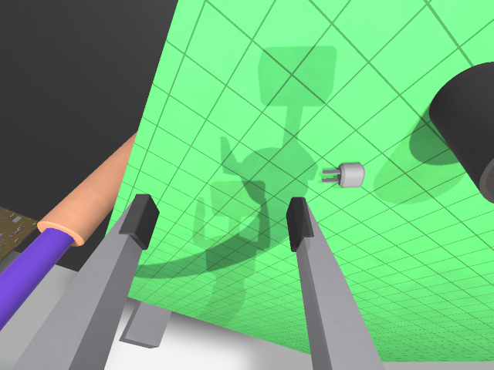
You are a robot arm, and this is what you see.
Distance from the jaw tips to the plug located at <346, 175> along the approach axis?
[A] 0.13 m [B] 0.09 m
[B]
What's the fingertip-to-target distance if the target is the point at <344, 85>?
[A] 0.16 m [B] 0.27 m
[A]
Current distance from fingertips to the point at <486, 227>?
[A] 0.14 m [B] 0.23 m [C] 0.38 m [D] 0.61 m
[C]
